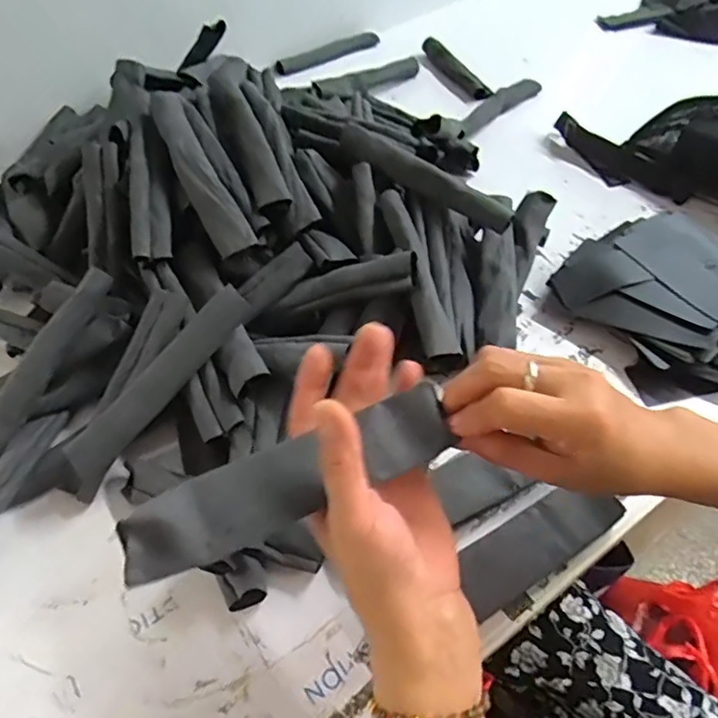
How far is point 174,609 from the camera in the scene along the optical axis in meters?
0.415

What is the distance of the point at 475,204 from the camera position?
1.701ft

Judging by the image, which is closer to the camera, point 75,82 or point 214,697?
point 214,697

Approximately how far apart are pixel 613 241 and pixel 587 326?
103mm

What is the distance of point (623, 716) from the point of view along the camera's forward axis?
47.5 centimetres

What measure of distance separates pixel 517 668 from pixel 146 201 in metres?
0.550

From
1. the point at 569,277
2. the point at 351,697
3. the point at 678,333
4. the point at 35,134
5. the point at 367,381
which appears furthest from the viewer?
the point at 35,134

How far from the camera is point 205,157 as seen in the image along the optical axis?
54.1 centimetres

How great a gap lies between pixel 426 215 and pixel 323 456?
32.6 cm

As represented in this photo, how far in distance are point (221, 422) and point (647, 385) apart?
0.372m

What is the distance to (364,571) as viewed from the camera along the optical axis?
0.908 feet

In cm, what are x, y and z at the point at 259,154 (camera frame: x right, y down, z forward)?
(-9.3, -19.1, 53.2)

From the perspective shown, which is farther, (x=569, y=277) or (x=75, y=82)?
(x=75, y=82)

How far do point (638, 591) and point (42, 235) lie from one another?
3.458ft

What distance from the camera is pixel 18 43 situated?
80.4 cm

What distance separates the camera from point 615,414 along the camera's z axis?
0.290 meters

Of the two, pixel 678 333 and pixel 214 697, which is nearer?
pixel 214 697

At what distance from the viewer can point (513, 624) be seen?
1.275 ft

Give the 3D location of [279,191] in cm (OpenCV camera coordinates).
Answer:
(-7.3, -15.4, 52.1)

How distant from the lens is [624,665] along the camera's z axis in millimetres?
500

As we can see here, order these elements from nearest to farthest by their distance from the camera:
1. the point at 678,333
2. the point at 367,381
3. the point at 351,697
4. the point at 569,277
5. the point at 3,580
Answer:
the point at 367,381 < the point at 351,697 < the point at 3,580 < the point at 678,333 < the point at 569,277

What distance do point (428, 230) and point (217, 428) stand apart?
0.262 meters

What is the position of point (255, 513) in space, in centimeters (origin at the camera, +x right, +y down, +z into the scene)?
(-5.2, 7.8, 28.6)
